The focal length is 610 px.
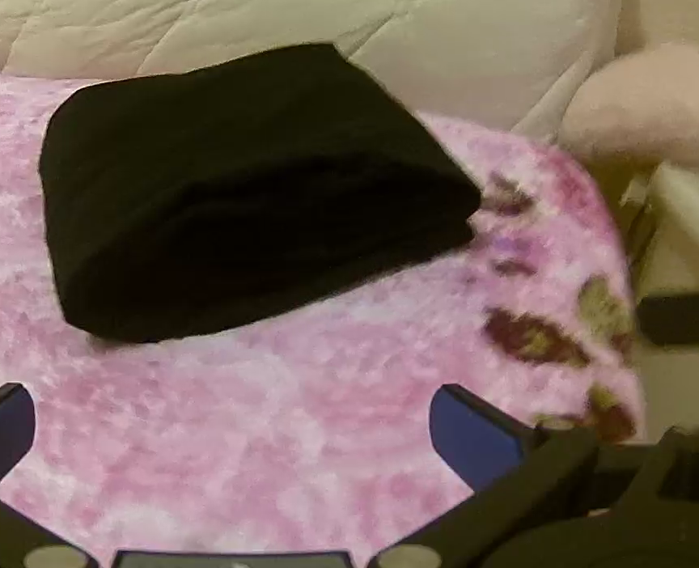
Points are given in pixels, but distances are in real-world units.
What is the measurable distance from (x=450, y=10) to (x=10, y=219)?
457 mm

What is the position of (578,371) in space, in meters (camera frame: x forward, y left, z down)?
(0.320, -0.130, 0.049)

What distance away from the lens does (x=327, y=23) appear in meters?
0.576

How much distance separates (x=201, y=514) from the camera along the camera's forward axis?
23.3cm

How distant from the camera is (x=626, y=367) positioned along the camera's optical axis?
1.067 feet

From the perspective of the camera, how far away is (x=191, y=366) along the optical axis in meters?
0.305

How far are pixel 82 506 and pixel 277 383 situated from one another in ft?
0.381

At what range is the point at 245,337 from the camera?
0.328 m

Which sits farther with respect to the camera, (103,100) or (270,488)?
(103,100)

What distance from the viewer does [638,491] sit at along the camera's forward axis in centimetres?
7.9

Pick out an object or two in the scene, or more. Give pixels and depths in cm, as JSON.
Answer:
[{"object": "black garment", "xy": [247, 197], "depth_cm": 31.2}]

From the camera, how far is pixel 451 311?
35.5 centimetres

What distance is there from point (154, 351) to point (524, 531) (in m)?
0.265

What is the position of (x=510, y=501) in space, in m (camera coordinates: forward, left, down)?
(0.081, -0.024, 0.031)

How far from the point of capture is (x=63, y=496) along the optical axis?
0.226 m

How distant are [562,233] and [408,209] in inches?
5.40

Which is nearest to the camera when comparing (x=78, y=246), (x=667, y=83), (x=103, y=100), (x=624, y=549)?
(x=624, y=549)

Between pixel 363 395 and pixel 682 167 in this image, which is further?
pixel 682 167
